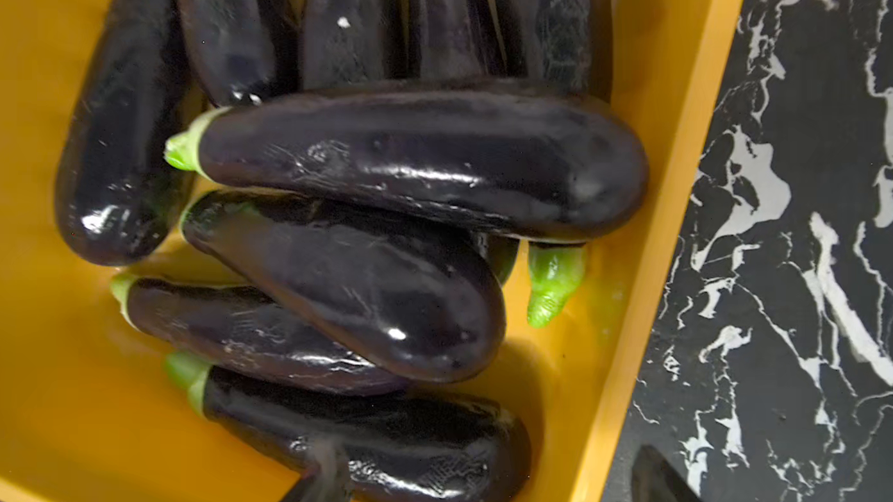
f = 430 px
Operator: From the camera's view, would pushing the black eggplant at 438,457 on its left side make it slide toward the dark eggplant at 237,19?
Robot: no
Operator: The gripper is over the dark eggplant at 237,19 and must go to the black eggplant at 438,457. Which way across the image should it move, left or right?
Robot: right
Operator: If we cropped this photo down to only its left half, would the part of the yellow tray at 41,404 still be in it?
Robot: yes
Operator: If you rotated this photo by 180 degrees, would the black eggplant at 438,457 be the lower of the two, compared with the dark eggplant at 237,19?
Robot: no
